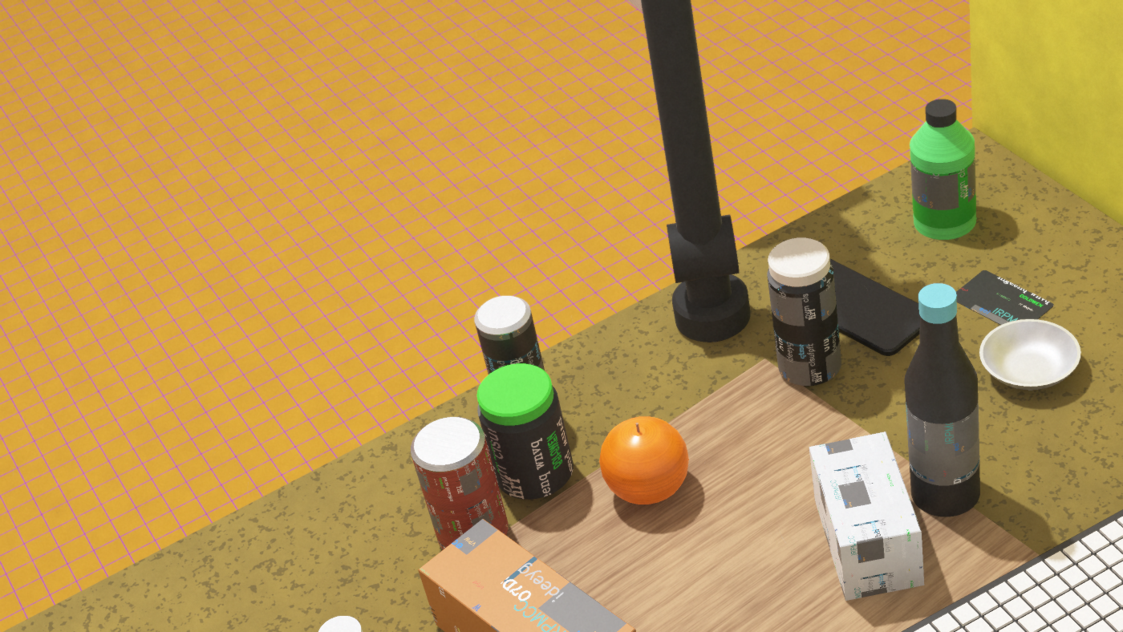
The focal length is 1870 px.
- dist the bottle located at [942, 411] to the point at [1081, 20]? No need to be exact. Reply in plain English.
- About 0.5 m apart.
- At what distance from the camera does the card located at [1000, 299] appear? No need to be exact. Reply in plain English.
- The camera is 1.8 m from the card located at [1000, 299].
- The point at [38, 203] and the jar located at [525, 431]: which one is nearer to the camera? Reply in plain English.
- The jar located at [525, 431] is nearer the lens.
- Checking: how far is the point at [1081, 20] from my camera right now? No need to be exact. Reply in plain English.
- Approximately 1.8 m.
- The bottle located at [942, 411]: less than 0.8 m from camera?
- No
